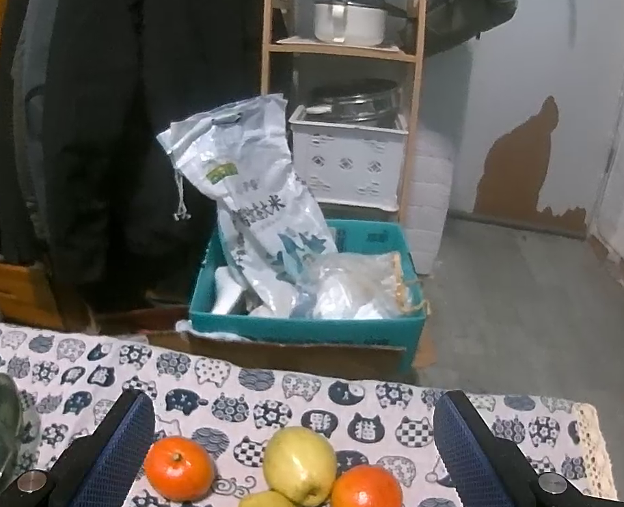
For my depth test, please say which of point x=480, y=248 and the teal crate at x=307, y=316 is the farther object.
point x=480, y=248
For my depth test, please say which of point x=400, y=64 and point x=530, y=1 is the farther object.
point x=530, y=1
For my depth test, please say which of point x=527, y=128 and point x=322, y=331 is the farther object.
point x=527, y=128
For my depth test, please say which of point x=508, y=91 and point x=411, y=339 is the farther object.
point x=508, y=91
